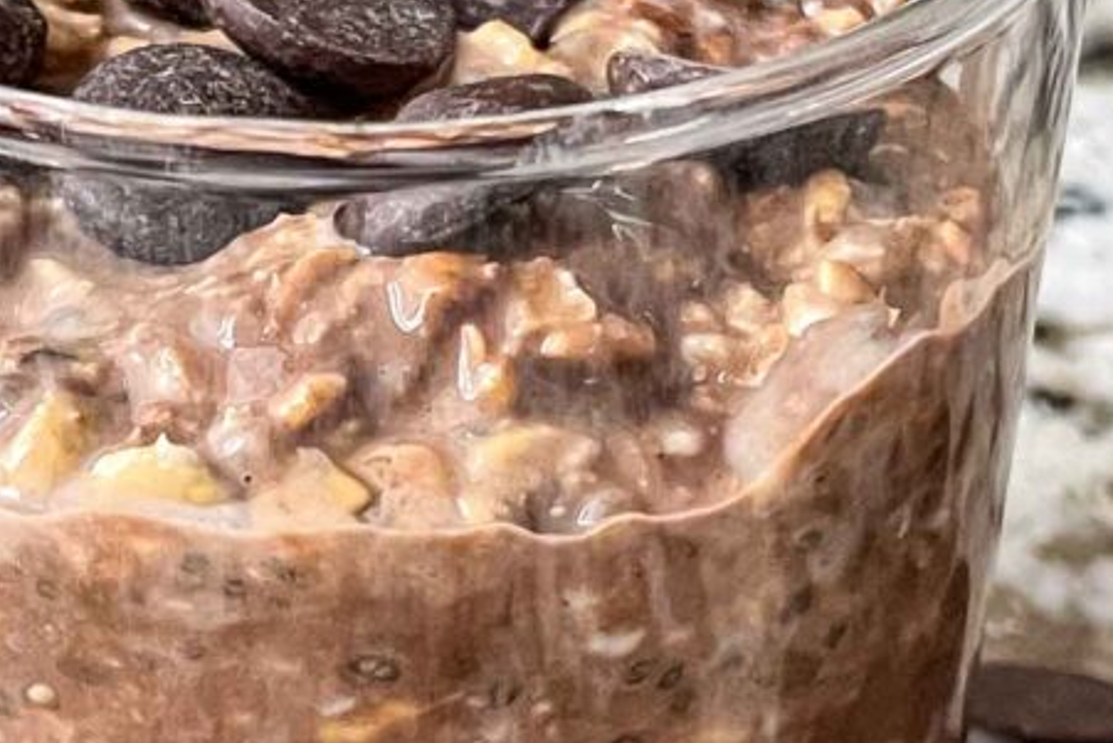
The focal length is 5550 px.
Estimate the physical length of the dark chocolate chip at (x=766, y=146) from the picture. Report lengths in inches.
0.5 inches

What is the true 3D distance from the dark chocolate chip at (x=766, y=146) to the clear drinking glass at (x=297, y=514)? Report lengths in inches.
1.1 inches

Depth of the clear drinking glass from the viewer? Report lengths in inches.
10.5 inches

